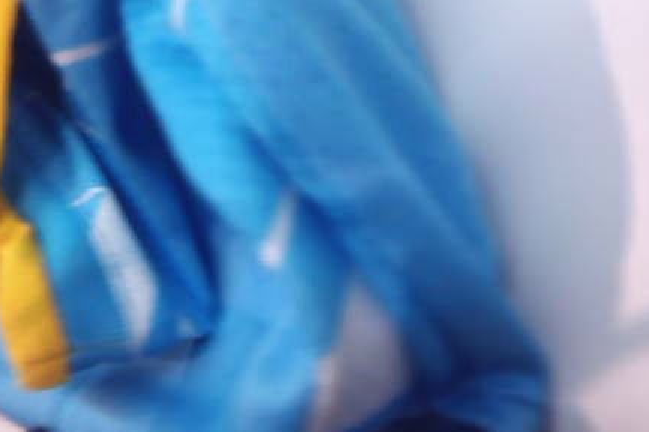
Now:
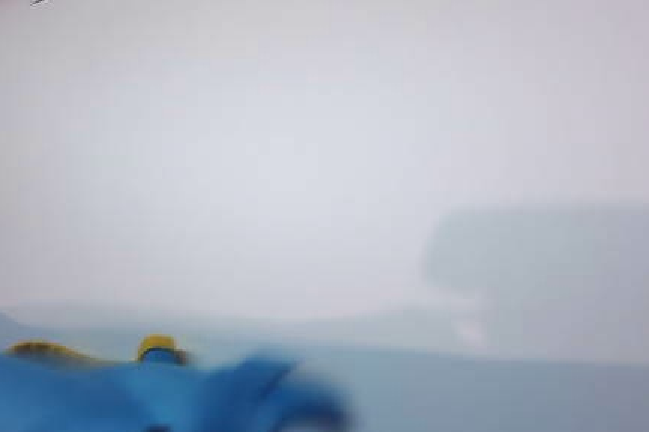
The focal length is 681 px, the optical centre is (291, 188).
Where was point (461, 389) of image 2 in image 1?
out of view
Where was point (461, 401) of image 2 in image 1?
out of view
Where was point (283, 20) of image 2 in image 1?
out of view
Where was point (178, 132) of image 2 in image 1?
out of view
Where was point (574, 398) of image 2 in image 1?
out of view
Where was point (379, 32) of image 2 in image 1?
out of view
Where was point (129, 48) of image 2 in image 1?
out of view
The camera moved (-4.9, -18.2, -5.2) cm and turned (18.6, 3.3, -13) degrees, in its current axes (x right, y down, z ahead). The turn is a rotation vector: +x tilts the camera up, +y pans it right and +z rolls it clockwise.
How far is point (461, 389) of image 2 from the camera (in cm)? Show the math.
Same point in image 1: out of view, so can't triangulate
Depth by eye ≈ 21.4 cm
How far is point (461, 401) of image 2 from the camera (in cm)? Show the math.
Same point in image 1: out of view, so can't triangulate
Depth by eye ≈ 21.2 cm
